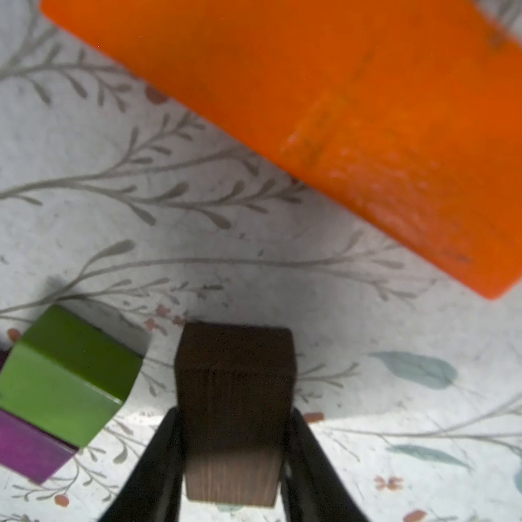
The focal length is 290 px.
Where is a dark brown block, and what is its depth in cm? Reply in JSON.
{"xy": [251, 416], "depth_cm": 7.6}
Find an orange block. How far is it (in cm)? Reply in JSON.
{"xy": [436, 151], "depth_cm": 4.5}
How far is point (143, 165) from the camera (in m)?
0.06
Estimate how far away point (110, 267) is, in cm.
7.6
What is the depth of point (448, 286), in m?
0.07
